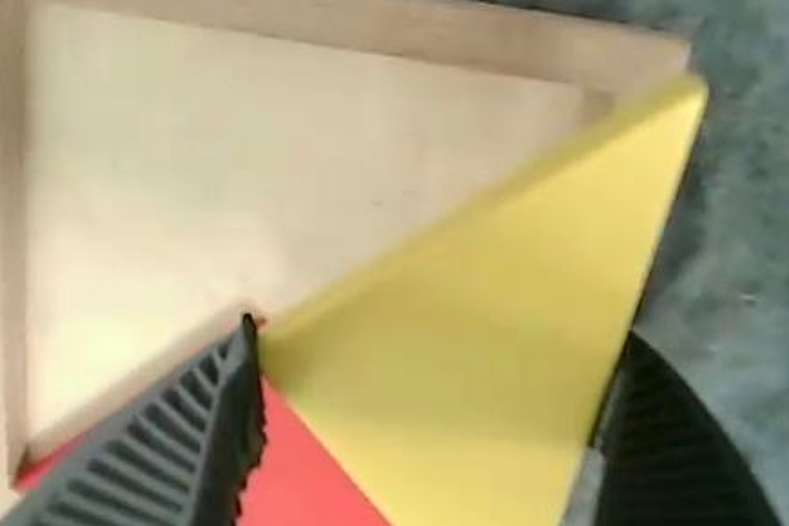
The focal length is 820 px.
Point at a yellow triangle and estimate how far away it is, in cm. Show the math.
Pixel: (448, 372)
Edges: (349, 279), (610, 368)
Span in pixels = sqrt((610 - 349)^2 + (368 - 279)^2) = 276 px
True span ≈ 4.0 cm
Depth = focal length * true span / span in pixels = 820 * 4.0 / 276 = 11.9 cm
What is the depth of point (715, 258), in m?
0.147
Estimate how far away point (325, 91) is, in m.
0.146
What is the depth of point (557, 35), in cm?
12.9
